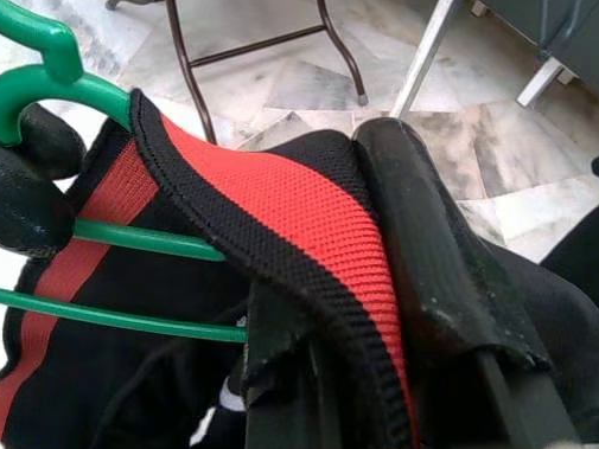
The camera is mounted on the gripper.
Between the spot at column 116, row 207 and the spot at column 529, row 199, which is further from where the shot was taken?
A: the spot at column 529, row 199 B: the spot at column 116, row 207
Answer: A
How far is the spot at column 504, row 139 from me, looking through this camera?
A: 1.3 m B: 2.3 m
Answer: A
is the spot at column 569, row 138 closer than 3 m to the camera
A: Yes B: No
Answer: A
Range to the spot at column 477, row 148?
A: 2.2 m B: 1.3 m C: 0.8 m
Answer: B
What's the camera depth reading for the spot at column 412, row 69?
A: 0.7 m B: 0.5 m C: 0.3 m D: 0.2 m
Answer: A
